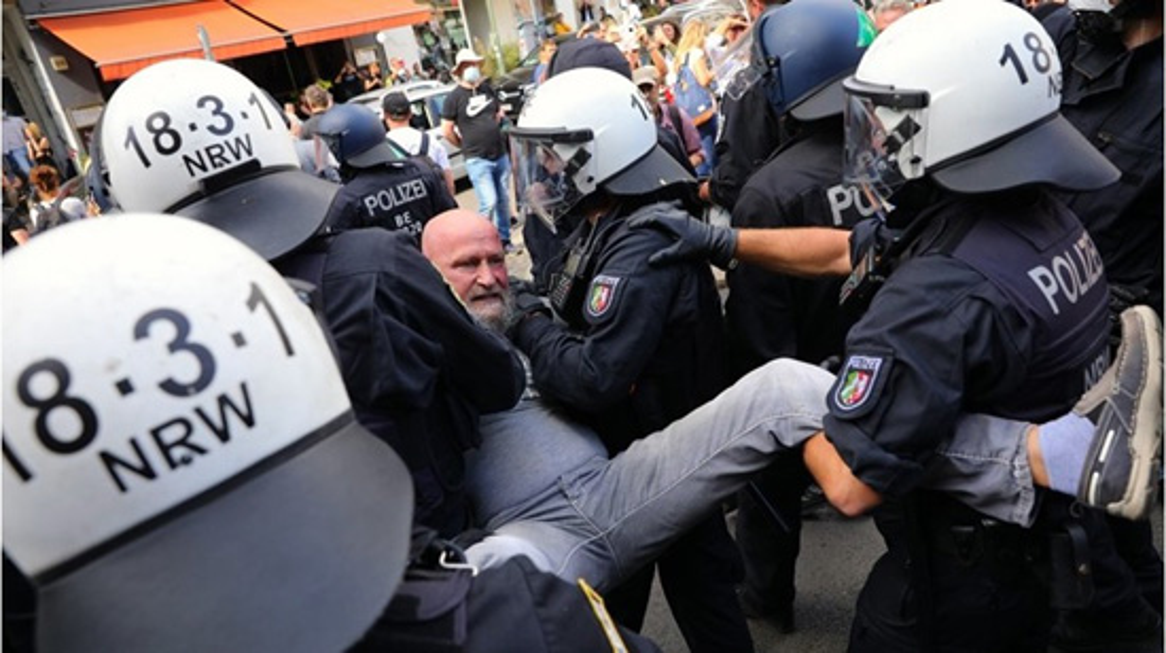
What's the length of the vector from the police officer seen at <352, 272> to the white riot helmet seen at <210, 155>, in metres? 0.35 metres
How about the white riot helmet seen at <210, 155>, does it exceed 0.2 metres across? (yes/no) yes
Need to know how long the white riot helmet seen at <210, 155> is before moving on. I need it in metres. 0.41 metres
